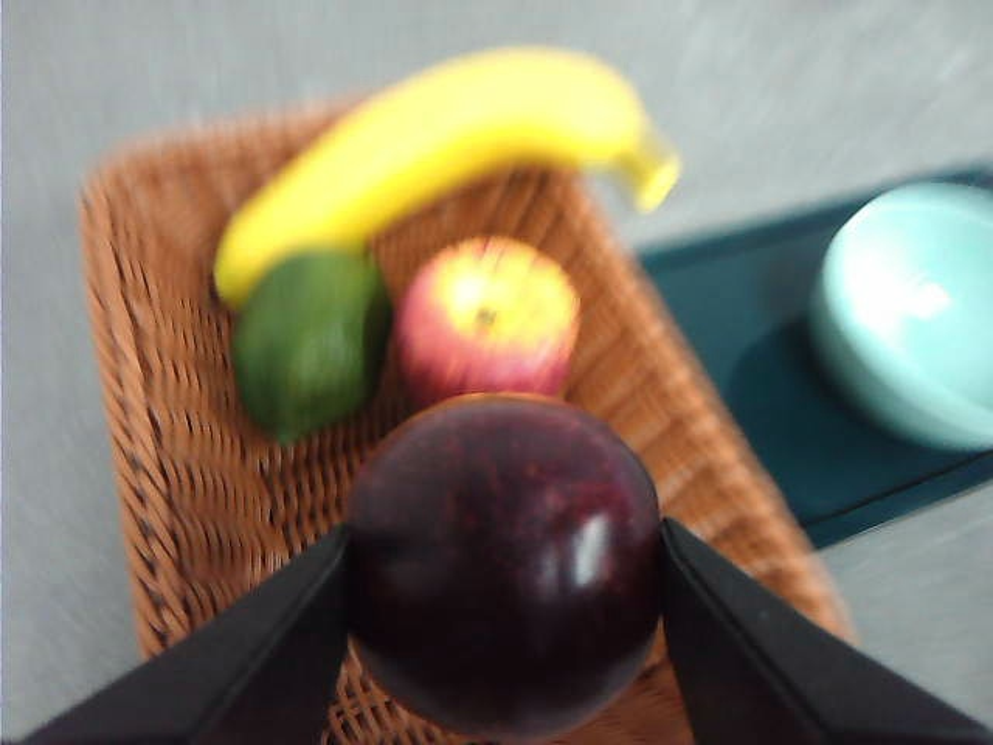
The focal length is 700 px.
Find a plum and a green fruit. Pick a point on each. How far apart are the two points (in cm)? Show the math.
Plum: pixel (505, 562), depth ≈ 9.9 cm
Green fruit: pixel (312, 332), depth ≈ 25.4 cm
Offset across the image ≈ 8.1 cm
Depth offset = 25.4 − 9.9 = 15.5 cm
Straight-line distance = √(offset across the image² + depth offset²) = √(8.1² + 15.5²) = 17.5 cm
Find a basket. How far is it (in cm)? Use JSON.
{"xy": [222, 503], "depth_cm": 25.1}
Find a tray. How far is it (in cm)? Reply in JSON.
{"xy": [736, 287], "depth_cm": 35.9}
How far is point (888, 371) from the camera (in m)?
0.285
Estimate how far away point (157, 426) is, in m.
0.236
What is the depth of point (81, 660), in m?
0.253
